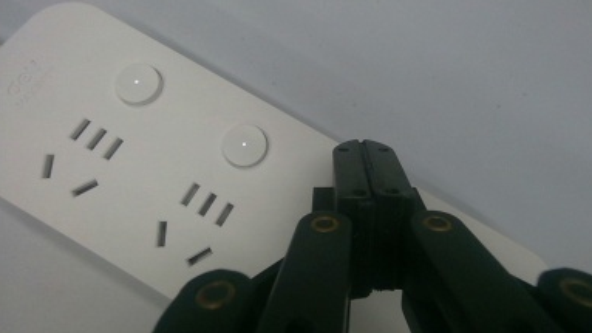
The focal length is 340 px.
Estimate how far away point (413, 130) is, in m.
0.148
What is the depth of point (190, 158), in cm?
10.6
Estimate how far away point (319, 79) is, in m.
0.148
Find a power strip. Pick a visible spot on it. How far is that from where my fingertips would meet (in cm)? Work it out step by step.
Where the fingertips would meet: pixel (348, 174), depth ≈ 11.2 cm
Power strip: pixel (150, 160), depth ≈ 10.5 cm
Forward = object depth − fingertip depth = 10.5 − 11.2 = -0.7 cm
Right of the fingertips ≈ -6.3 cm
Down from the fingertips ≈ -0.5 cm
Straight-line distance = √(forward² + right² + down²) = √((-0.7)² + (-6.3)² + (-0.5)²) = 6.4 cm
